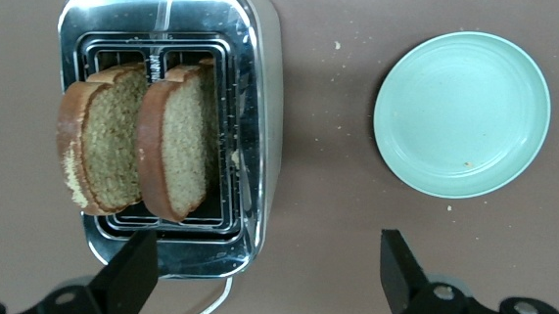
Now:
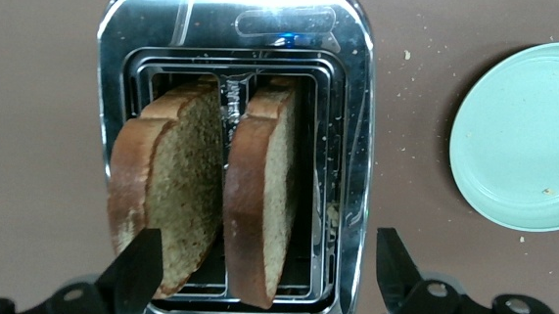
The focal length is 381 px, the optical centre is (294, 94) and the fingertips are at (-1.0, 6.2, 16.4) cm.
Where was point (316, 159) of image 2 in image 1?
[218, 115]
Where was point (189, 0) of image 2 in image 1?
out of view
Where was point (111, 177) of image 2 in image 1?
[59, 120]
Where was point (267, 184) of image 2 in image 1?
[168, 126]
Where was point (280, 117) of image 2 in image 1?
[188, 82]
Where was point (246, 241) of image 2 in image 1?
[150, 163]
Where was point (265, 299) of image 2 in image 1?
[171, 212]
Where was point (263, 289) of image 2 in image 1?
[167, 202]
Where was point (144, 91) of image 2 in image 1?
[92, 64]
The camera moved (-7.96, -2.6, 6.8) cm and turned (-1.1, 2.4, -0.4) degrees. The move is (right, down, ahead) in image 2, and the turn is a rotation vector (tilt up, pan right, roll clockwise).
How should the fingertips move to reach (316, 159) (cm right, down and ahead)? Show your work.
Match in image 1: (218, 115)
Lens distortion: small
Corrected for the turn = (218, 115) rotated by (1.1, -2.4, 0.4) degrees = (201, 107)
Shift in x = 201 - 316 = -115 px
Pixels from centre = 201 - 294 = -93 px
Depth = (focal length * move right - pixels from centre * move ahead) / shift = (381 * (-7.96) - (-93) * 6.8) / (-115) = (-3032.76 - (-632.4)) / (-115) = -2400.36 / (-115) = 20.9 cm
Right of the camera = (x - centre x) * depth / focal length = (316 - 294) * 20.9 / 381 = 1.2 cm
Down from the camera = (y - centre y) * depth / focal length = (159 - 94) * 20.9 / 381 = 3.6 cm
From the fingertips = (right, down, depth) - fingertips = (1.2, 3.6, 20.9) - (-1.0, 6.2, 16.4) = (2.2, -2.6, 4.5) cm
Is that point where the fingertips would close? no
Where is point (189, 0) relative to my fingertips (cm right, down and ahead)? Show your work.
Match in image 1: out of view, so can't triangulate
Depth by eye: about 18.9 cm
Right of the camera = (x - centre x) * depth / focal length = (189 - 294) * 18.9 / 381 = -5.2 cm
Down from the camera = (y - centre y) * depth / focal length = (0 - 94) * 18.9 / 381 = -4.7 cm
From the fingertips = (right, down, depth) - fingertips = (-5.2, -4.7, 18.9) - (-1.0, 6.2, 16.4) = (-4.2, -10.9, 2.5) cm
Is that point where the fingertips would close? no
